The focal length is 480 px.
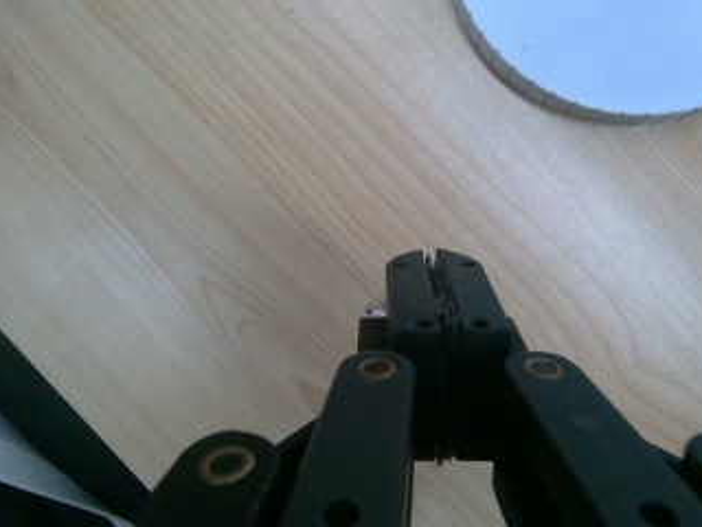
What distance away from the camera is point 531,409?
6.1 cm

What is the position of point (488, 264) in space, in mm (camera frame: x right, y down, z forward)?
(64, 1, 219)

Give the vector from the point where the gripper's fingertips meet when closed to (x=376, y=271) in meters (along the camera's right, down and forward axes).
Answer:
(-0.006, -0.003, 0.117)

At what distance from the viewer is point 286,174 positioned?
233mm

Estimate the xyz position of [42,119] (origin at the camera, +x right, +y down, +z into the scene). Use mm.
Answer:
(-156, -73, 254)

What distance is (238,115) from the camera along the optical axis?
0.773 ft

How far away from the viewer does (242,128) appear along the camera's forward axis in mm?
236

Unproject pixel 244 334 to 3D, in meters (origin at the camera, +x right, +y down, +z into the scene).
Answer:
(-0.052, 0.035, 0.242)

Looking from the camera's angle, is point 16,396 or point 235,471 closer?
point 235,471

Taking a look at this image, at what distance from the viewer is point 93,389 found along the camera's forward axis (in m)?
0.258

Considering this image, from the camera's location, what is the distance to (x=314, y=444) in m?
0.056

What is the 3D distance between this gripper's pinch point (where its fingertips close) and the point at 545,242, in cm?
12.6

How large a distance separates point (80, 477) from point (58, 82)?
0.243 m

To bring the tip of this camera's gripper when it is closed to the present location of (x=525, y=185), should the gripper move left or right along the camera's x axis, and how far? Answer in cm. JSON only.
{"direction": "right", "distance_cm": 6.2}

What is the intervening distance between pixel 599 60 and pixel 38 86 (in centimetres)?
27.0

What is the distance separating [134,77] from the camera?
24.4 cm

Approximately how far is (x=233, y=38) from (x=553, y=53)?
0.148 m

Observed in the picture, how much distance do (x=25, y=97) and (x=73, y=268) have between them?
0.296ft

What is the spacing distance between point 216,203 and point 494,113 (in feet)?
0.459

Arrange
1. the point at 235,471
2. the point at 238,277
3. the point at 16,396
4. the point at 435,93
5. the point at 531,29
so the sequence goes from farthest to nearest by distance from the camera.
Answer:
the point at 16,396 > the point at 238,277 > the point at 435,93 > the point at 531,29 > the point at 235,471

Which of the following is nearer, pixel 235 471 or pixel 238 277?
pixel 235 471

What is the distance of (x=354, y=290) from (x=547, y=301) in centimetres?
9.1

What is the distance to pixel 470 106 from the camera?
216 millimetres

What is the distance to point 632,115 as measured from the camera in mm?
192

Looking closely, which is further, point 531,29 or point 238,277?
point 238,277

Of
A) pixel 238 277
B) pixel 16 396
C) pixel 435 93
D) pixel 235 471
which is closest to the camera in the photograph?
pixel 235 471

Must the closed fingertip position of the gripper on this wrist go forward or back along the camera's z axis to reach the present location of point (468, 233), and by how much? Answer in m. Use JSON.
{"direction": "forward", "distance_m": 0.108}
